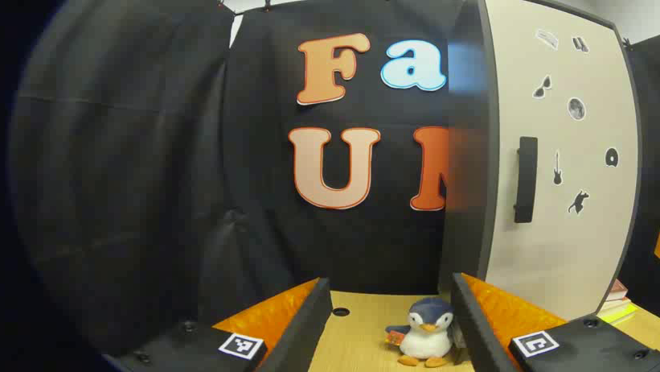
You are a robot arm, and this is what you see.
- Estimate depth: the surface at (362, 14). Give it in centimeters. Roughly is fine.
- Roughly 86 cm
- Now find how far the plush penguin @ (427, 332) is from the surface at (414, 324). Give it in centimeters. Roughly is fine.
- Roughly 4 cm
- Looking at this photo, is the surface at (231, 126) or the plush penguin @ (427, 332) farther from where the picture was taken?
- The surface at (231, 126)
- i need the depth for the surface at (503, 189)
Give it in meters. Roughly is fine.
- Roughly 0.34 m
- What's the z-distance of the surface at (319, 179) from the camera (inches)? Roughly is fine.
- Roughly 37 in
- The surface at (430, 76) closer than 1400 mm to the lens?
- Yes
